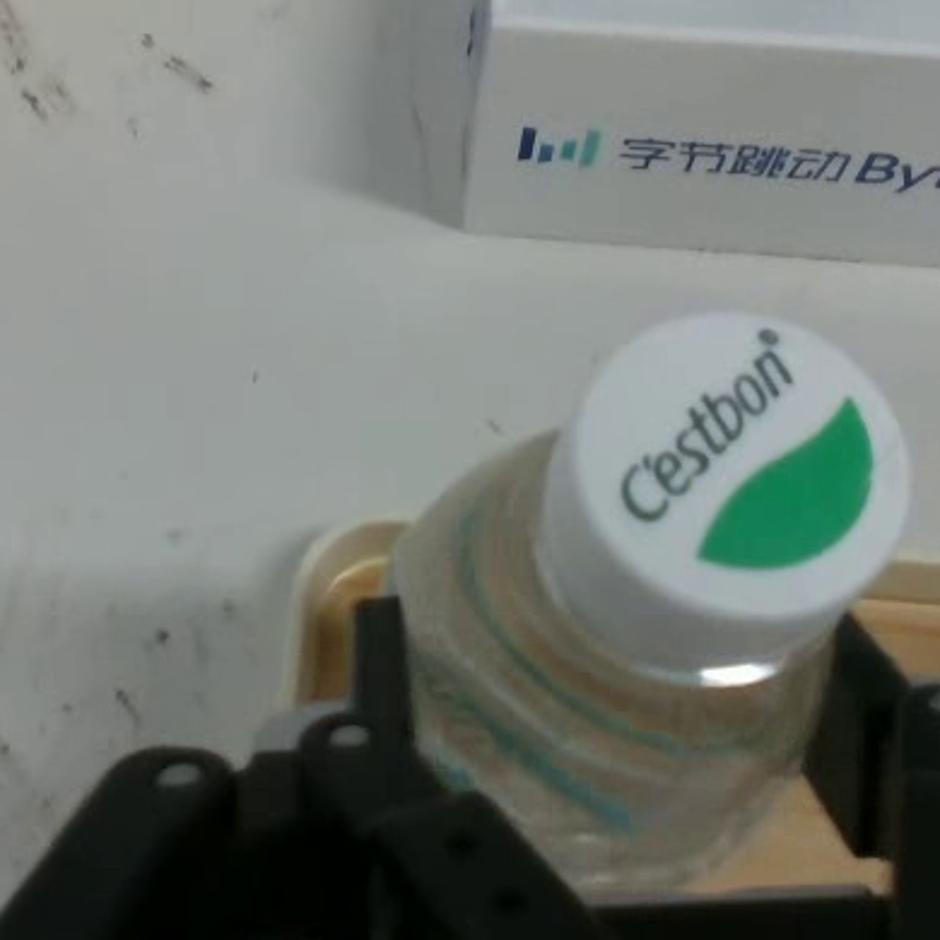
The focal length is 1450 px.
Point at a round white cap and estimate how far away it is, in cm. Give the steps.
Location: (726, 500)
Opposite edges: (621, 651), (826, 344)
Size in the image = √((826 − 621)² + (651 − 344)²) = 369 px
Actual size ≈ 3.7 cm
Depth = focal length × actual size / size in the image = 1450 × 3.7 / 369 = 14.5 cm
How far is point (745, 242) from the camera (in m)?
0.35
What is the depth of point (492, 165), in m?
0.33
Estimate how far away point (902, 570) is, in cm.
32.2
